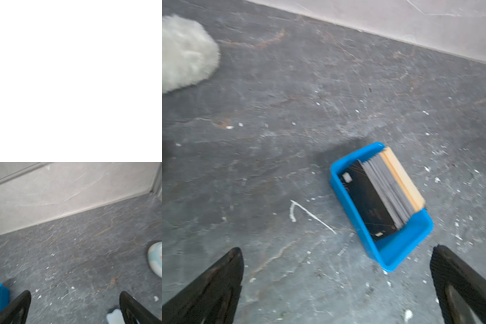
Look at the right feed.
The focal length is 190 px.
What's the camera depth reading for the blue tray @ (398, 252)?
23.1cm
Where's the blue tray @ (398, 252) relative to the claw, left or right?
Right
